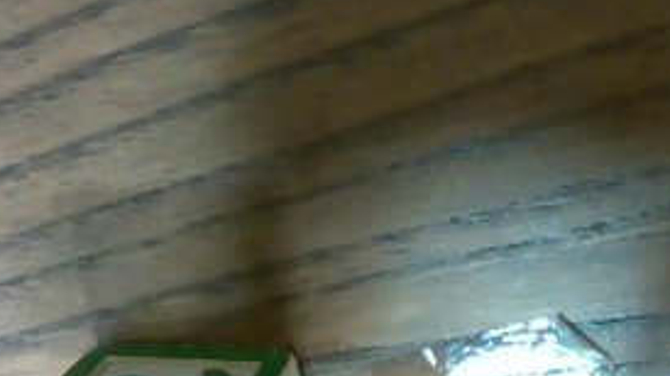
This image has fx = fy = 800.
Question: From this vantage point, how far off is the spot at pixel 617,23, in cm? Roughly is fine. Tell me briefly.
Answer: 8 centimetres or so.

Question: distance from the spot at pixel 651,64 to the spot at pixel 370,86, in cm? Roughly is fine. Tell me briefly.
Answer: roughly 3 centimetres

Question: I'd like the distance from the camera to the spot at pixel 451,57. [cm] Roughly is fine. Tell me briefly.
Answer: About 9 centimetres.

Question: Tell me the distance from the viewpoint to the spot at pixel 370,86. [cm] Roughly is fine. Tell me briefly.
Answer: About 9 centimetres.

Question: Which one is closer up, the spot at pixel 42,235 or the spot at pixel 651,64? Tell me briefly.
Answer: I'd say the spot at pixel 651,64.

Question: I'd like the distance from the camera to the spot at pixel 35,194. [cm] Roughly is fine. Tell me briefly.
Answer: Estimated at 11 centimetres.

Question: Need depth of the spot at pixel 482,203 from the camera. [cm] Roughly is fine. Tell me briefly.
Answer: About 10 centimetres from the camera.

